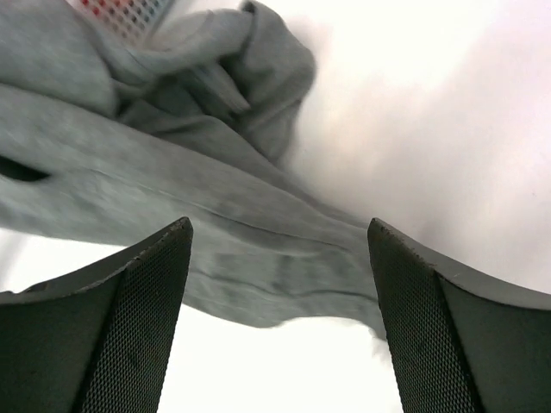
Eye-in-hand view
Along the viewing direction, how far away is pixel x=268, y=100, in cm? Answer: Roughly 28.0 centimeters.
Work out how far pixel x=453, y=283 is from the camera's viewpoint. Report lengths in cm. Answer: 7.3 centimeters from the camera.
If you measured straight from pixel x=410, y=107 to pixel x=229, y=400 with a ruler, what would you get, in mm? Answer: Around 267 millimeters.
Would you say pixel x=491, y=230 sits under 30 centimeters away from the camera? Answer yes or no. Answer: Yes.
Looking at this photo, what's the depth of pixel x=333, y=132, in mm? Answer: Roughly 269 millimeters.
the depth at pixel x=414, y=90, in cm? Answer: Estimated at 24.3 centimeters.
